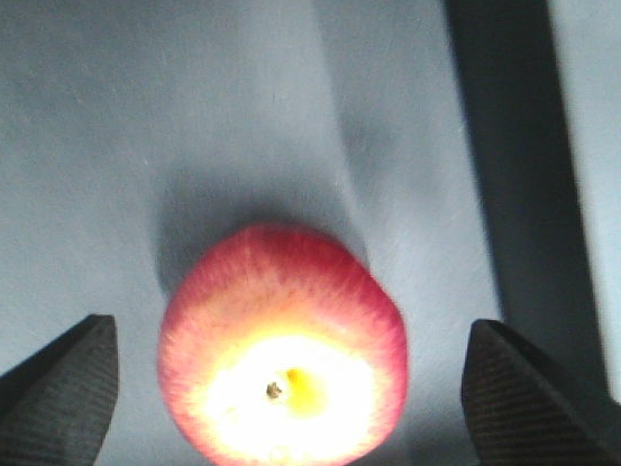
Which has the larger depth value, point column 2, row 70 or the apple at column 283, row 355? Point column 2, row 70
How much is the distance from point column 374, row 313 to point column 2, row 70, in cm? Round it. 14 cm
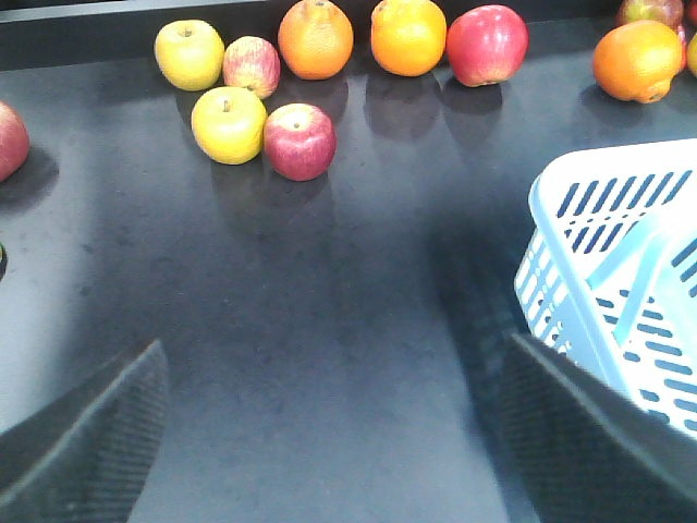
Which has the larger depth value, point column 419, row 440 or point column 567, row 464? Point column 419, row 440
How much is the distance from point column 632, row 43 to point column 417, row 128, in cm? Round it. 25 cm
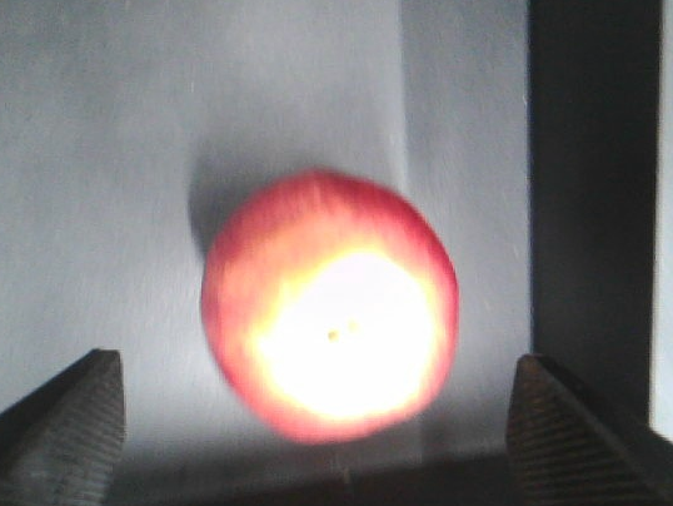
Which has the larger depth value, the glossy round red apple at column 330, row 307 or point column 372, row 84? Point column 372, row 84
How much is the distance from point column 198, row 360 to the glossy round red apple at column 330, row 307, in cm? Round it. 8 cm
